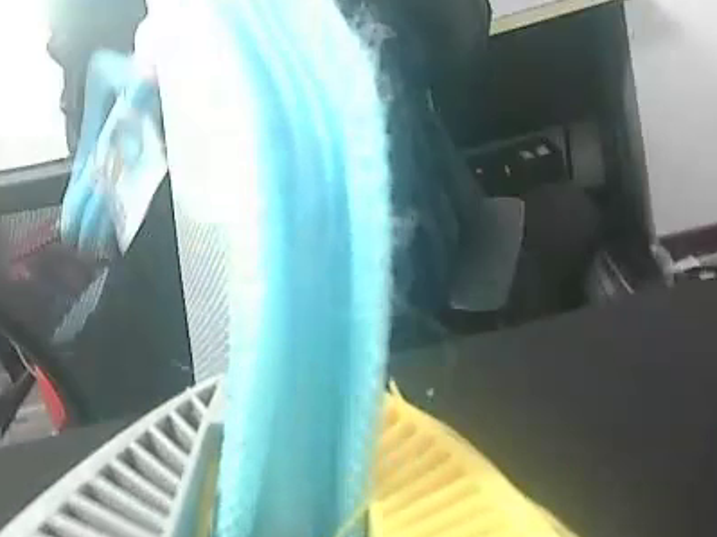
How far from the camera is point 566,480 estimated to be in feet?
1.476

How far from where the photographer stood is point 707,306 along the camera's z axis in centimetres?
56.3

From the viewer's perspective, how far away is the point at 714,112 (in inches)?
69.49

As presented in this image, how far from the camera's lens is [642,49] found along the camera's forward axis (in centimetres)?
172.2

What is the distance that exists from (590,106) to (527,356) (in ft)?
3.958

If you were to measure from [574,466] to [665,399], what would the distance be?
74 millimetres

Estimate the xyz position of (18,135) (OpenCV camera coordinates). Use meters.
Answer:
(-0.827, -0.324, 1.963)

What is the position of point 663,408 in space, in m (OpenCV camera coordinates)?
(0.175, 0.080, 0.481)

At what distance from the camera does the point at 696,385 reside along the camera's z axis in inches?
19.35

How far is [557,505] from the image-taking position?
1.426ft

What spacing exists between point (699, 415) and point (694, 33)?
1449 mm

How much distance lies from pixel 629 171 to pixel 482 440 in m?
1.337

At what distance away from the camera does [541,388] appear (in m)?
0.532

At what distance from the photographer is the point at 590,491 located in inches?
17.23

